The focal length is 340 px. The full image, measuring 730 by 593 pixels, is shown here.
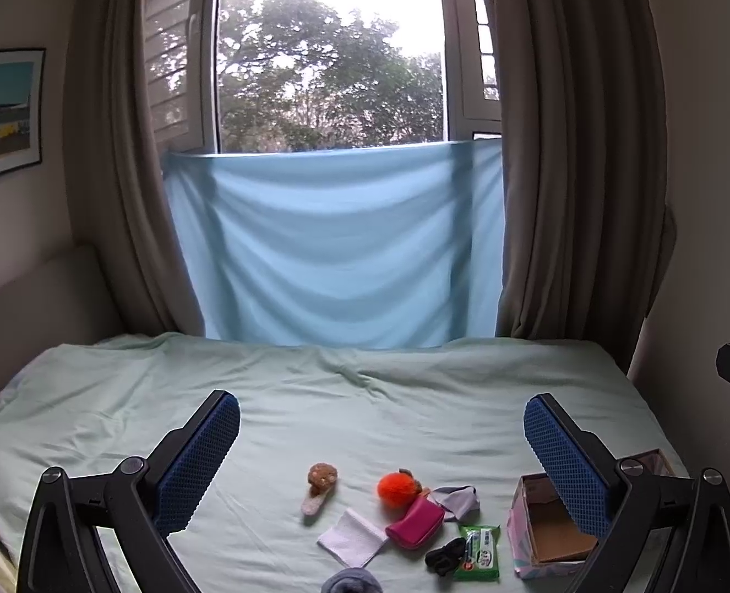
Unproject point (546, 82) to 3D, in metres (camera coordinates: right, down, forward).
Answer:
(0.467, -0.568, 0.667)

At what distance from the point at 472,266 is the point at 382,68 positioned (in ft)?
2.51

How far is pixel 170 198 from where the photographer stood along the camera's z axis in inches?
46.51

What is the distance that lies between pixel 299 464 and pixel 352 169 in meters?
0.89

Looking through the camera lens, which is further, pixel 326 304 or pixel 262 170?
pixel 326 304

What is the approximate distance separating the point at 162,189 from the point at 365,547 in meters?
1.26

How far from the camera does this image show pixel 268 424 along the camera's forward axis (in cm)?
78.7

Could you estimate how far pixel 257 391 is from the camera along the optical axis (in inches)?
35.61

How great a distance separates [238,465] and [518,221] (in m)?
0.95

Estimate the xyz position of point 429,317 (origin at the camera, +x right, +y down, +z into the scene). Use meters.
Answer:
(0.239, 0.078, 1.250)

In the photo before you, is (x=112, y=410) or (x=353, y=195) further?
(x=353, y=195)

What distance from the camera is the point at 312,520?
0.54 m

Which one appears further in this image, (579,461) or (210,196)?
(210,196)

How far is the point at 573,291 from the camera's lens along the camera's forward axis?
3.124ft

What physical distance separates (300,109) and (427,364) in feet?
3.09

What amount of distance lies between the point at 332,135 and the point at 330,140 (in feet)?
0.06

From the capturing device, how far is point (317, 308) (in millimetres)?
1290

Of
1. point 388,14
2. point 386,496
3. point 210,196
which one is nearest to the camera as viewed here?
point 386,496

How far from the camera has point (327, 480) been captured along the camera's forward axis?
23.31 inches

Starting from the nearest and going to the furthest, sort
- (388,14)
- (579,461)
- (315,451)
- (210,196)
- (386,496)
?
1. (579,461)
2. (386,496)
3. (315,451)
4. (388,14)
5. (210,196)

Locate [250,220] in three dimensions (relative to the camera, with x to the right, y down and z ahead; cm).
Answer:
(-42.8, -28.1, 119.0)

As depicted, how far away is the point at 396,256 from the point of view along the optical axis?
1.17 m

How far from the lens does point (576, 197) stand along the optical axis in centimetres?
82.9
